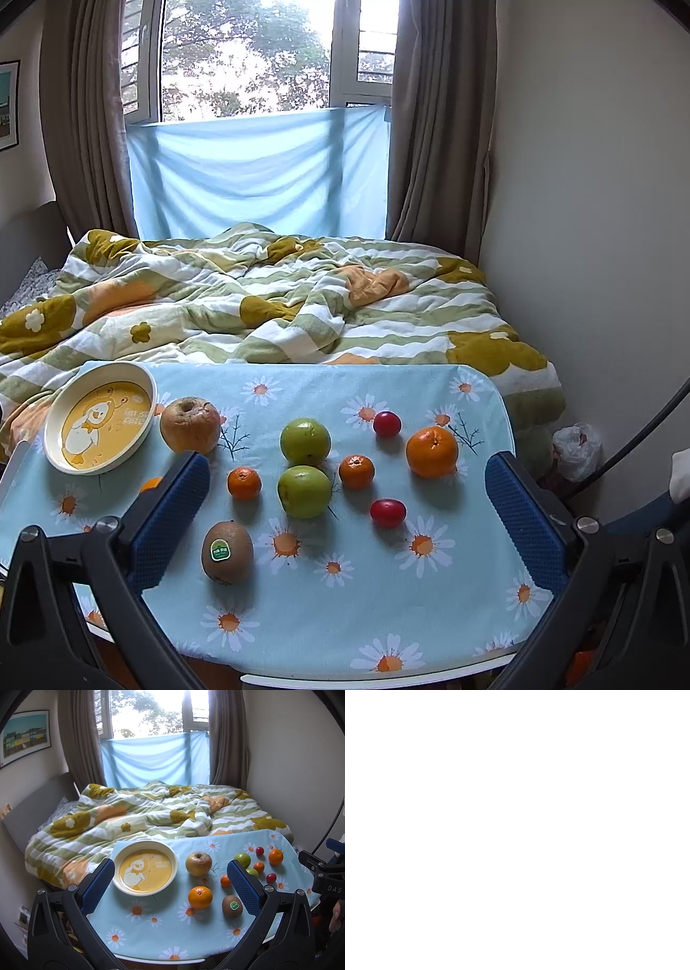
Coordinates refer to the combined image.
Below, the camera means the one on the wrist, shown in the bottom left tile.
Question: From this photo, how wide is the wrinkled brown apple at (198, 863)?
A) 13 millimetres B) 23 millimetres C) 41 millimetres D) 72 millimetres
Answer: D)

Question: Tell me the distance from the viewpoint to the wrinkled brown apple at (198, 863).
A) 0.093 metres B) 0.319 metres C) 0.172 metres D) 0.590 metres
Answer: B)

